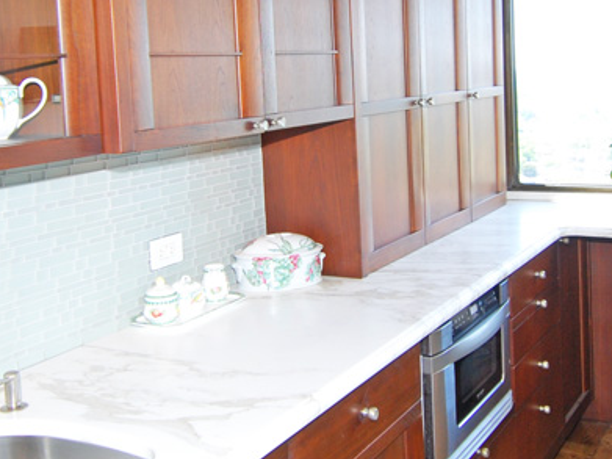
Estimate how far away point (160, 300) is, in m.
1.945
